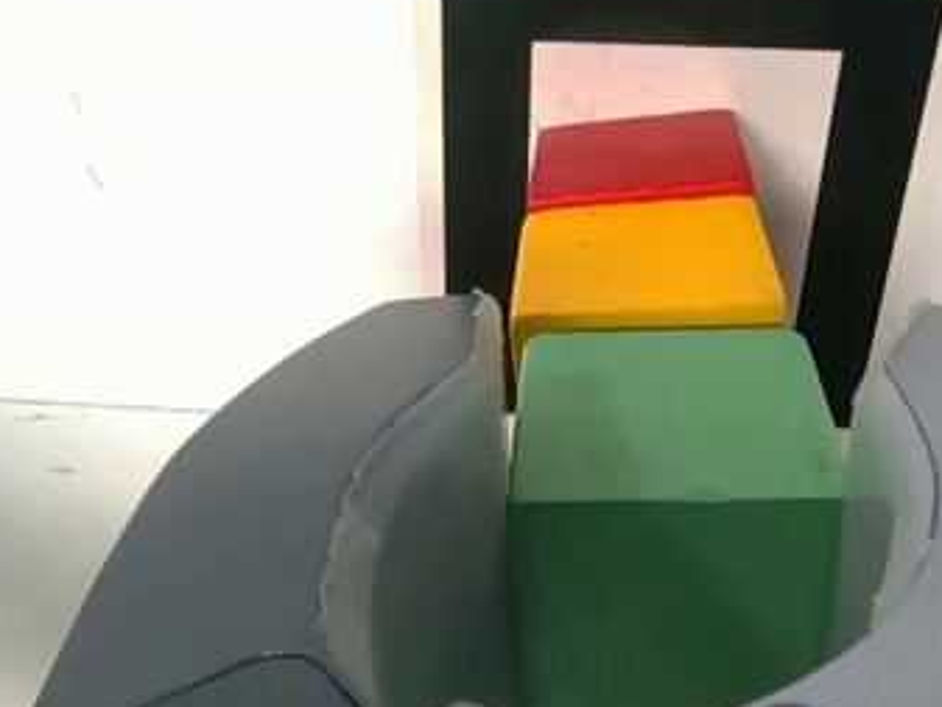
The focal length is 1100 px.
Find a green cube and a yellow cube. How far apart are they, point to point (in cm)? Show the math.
Green cube: at (677, 560), depth ~ 12.2 cm
Yellow cube: at (669, 264), depth ~ 17.1 cm
Difference across the image ~ 4.0 cm
Depth difference = 17.1 - 12.2 = 4.9 cm
Total distance = sqrt(difference across the image**2 + depth difference**2) = sqrt(4.0**2 + 4.9**2) = 6.3 cm
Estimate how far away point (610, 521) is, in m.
0.12
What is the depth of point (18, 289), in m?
0.25
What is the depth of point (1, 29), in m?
0.22
